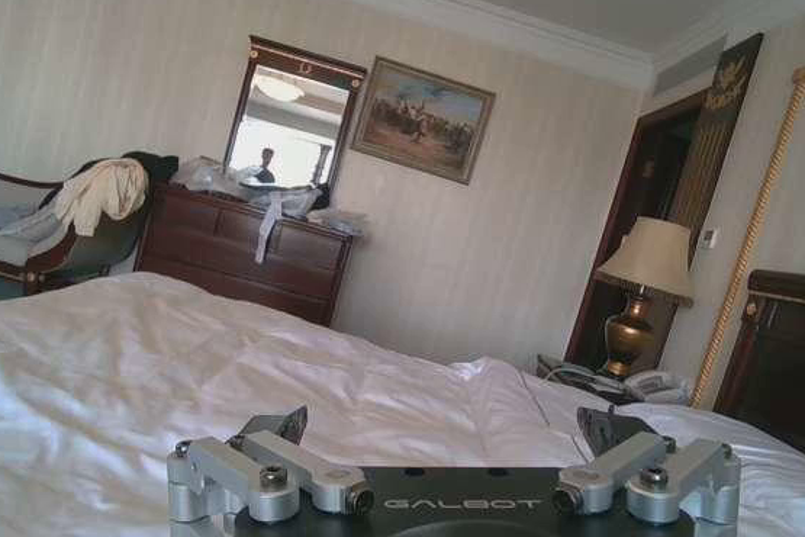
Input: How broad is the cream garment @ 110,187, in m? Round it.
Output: Roughly 0.30 m
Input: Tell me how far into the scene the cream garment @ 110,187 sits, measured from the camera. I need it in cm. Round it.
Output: Roughly 291 cm
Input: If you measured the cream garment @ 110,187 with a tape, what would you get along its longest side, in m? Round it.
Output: Roughly 0.49 m
